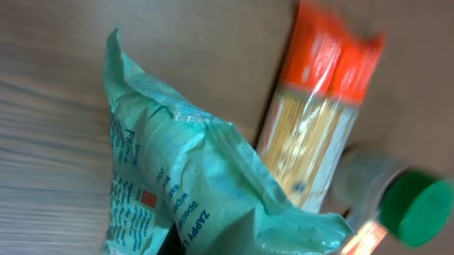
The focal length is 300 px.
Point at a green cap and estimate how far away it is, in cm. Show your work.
Location: (419, 200)
Edge pixels: (400, 239), (432, 175)
Size in pixels = √((432 - 400)² + (239 - 175)²) = 72 px
True size ≈ 5.9 cm
Depth = focal length × true size / size in pixels = 300 × 5.9 / 72 = 24.6 cm
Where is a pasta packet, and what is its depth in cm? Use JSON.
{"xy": [330, 63], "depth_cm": 22.2}
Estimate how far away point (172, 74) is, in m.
0.21
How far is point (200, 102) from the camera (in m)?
0.23
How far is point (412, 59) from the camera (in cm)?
30.8
